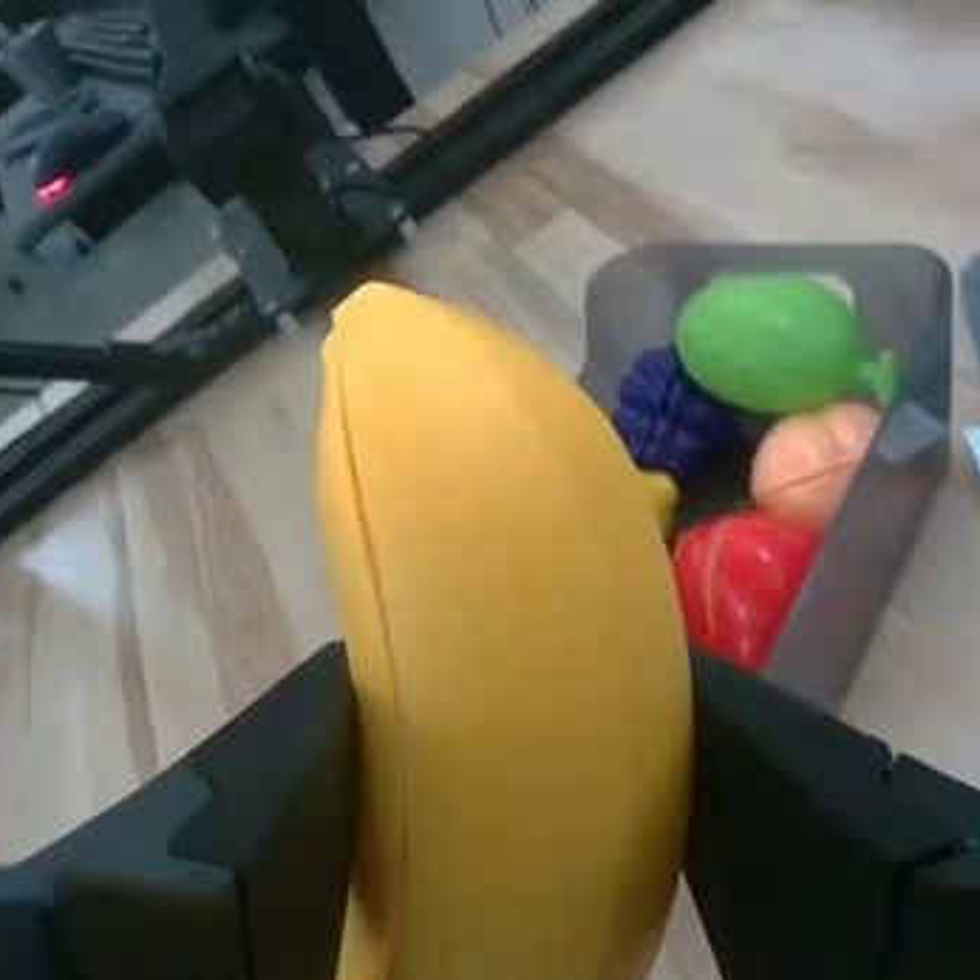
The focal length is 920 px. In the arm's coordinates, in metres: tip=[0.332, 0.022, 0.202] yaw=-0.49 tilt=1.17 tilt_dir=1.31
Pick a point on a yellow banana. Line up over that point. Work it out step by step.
Yellow banana: pixel (502, 712)
Spot straight below the gripper: (508, 668)
Error right in the picture ≈ 0.007 m
Error up in the picture ≈ -0.018 m
Picture right, in the arm's axes = (cos(yaw), sin(yaw)) = (cos(-0.49), sin(-0.49)) = (0.882, -0.471)
Picture up, in the arm's axes = (-sin(yaw), cos(yaw)) = (0.471, 0.882)
Move = error right * picture right + error up * picture up = 0.007 * (0.882, -0.471) + (-0.018) * (0.471, 0.882) = (-0.002, -0.019) m
New position = tip + move = (0.332, 0.022) + (-0.002, -0.019) = (0.330, 0.003) m
Distance to move = sqrt((-0.002)^2 + (-0.019)^2) = 0.019 m
Lined up already (within 0.02 m)? 0.019 < 0.02, so yes
